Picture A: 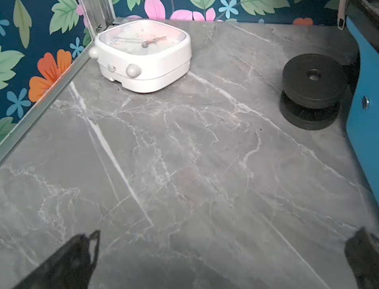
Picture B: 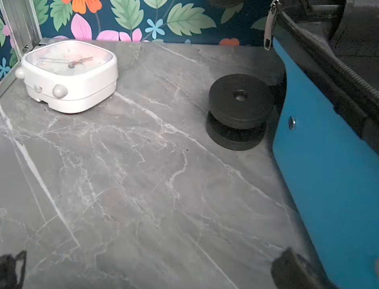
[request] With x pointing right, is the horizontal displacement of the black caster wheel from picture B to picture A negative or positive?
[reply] positive
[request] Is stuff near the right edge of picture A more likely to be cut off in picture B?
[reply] no
